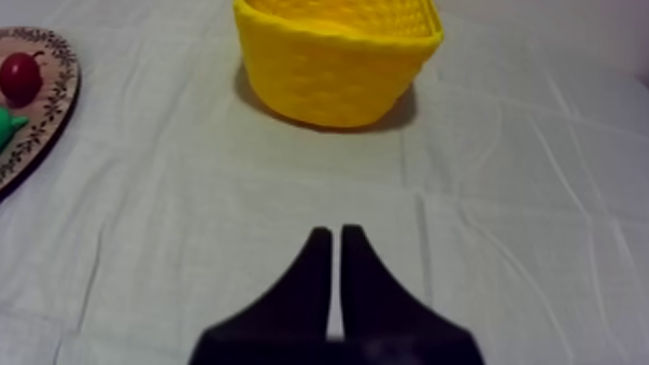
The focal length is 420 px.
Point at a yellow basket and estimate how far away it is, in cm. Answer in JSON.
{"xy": [347, 69], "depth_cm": 32.9}
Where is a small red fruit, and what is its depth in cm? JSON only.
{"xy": [18, 78], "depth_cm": 30.1}
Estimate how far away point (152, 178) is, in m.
0.312
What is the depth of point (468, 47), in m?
0.577
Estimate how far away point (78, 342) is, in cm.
21.0
